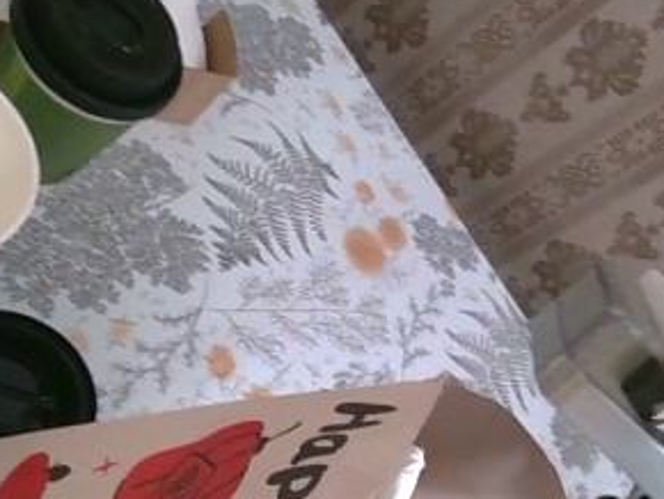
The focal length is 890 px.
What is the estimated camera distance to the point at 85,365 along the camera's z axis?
0.45 m

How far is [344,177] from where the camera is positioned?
706mm

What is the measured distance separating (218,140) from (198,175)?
40mm

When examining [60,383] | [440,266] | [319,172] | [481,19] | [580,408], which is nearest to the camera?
[580,408]

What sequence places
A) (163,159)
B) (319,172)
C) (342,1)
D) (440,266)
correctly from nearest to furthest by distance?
(163,159) < (319,172) < (440,266) < (342,1)

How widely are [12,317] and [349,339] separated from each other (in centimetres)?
25.3

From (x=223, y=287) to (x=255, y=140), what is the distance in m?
0.13

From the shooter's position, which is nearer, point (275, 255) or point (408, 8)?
point (275, 255)

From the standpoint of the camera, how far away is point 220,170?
622mm

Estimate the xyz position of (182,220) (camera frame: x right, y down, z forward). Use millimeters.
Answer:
(-96, -18, 579)

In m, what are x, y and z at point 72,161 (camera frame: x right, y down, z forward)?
(-0.137, -0.046, 0.480)

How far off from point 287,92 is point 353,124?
68mm

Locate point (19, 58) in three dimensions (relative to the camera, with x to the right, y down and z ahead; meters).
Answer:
(-0.145, -0.088, 0.424)

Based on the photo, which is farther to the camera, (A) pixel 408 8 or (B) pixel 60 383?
(A) pixel 408 8

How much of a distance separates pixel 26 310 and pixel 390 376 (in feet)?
0.87

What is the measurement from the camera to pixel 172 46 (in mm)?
465

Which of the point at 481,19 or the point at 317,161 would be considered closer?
the point at 317,161

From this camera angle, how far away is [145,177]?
22.70 inches

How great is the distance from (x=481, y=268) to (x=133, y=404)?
37.2cm

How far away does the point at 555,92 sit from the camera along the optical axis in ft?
2.51

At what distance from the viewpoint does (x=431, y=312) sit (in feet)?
2.30

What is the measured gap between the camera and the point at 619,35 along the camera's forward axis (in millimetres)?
721

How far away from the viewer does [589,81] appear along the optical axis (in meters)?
0.75
